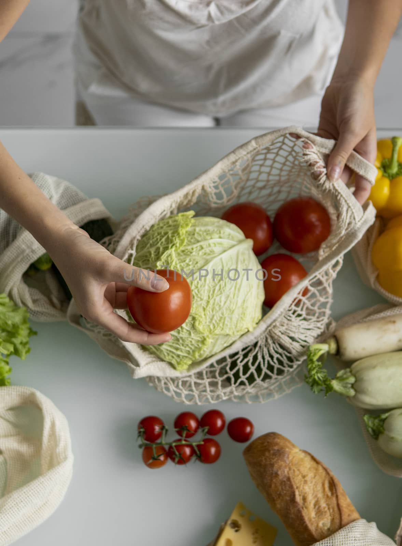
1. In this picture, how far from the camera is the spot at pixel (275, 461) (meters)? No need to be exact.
0.79 m.
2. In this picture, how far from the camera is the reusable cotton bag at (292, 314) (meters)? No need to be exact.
0.86 m.
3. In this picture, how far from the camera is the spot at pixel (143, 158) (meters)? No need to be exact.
0.92 m.
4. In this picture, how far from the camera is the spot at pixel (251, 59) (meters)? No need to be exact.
0.95 m.
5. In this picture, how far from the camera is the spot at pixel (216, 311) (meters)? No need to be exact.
0.80 m.
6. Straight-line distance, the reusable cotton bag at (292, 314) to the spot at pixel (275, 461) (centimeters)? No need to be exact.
17 cm.
